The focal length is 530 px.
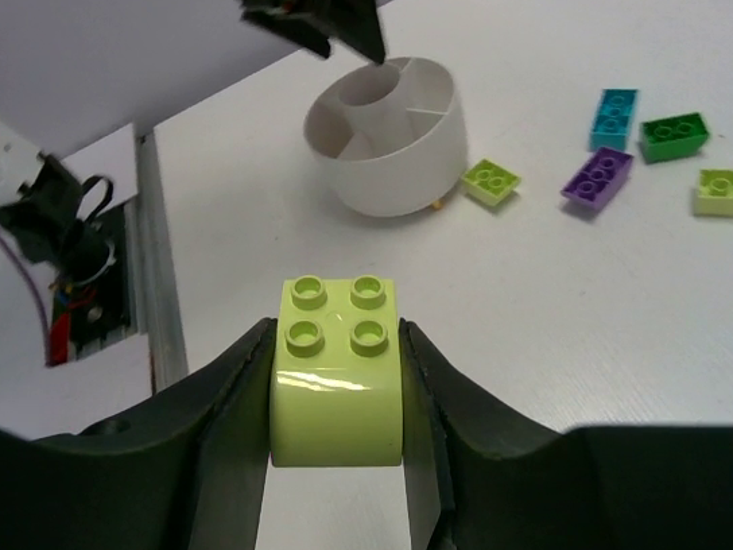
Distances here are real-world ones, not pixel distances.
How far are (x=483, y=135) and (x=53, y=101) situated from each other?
632 millimetres

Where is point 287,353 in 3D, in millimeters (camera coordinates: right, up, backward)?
(-19, -19, -130)

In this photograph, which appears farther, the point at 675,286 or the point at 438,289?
the point at 438,289

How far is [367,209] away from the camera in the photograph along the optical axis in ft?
1.67

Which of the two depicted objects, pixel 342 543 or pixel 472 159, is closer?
pixel 342 543

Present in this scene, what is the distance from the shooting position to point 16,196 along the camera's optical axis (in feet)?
1.62

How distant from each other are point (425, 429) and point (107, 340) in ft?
1.81

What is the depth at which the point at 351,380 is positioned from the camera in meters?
0.12

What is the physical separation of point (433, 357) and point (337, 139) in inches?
17.78

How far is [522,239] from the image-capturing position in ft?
1.54

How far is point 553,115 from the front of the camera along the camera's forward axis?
21.47 inches

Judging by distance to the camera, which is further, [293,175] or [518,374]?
[293,175]

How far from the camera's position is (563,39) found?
0.61 meters

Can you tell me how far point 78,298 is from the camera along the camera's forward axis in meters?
0.60

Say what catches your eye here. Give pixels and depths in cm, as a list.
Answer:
- lime-yellow brick (336, 372): 12.6 cm

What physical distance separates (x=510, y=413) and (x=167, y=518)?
0.175 feet

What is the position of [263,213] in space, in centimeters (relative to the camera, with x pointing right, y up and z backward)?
(-11.8, 7.0, -60.2)

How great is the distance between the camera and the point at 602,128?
49.8 centimetres
